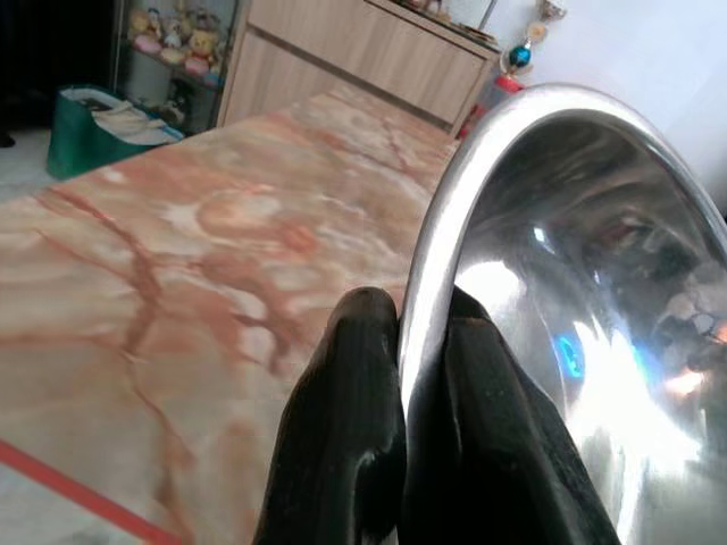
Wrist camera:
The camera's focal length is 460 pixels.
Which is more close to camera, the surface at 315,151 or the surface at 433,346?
The surface at 433,346
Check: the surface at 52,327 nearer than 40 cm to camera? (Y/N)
Y
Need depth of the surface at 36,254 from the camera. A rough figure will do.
27 cm
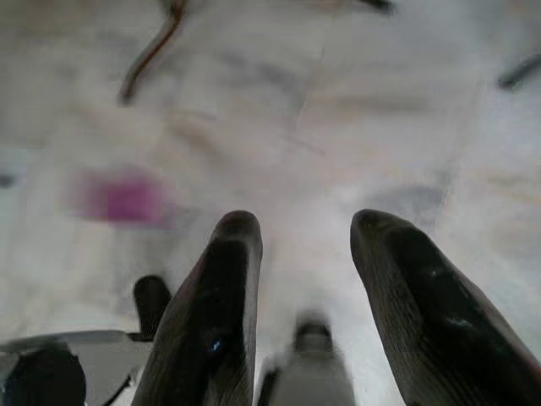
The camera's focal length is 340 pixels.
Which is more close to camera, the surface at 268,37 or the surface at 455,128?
The surface at 455,128
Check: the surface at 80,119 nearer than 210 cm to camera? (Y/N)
Y
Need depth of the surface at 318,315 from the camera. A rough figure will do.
63 cm
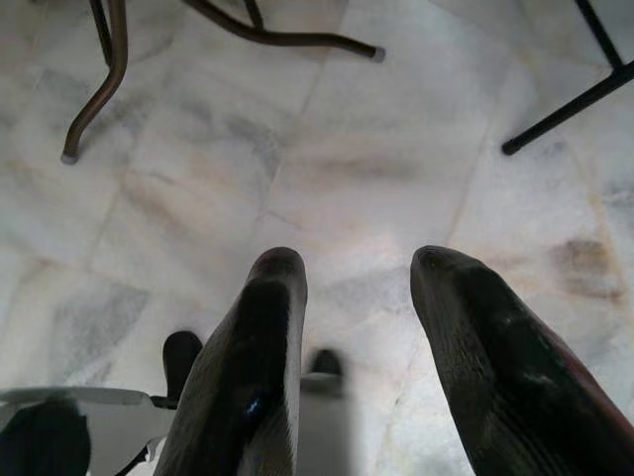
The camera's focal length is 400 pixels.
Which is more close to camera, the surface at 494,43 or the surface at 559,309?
The surface at 559,309
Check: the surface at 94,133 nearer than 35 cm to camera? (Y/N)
N
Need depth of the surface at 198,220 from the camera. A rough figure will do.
71 cm
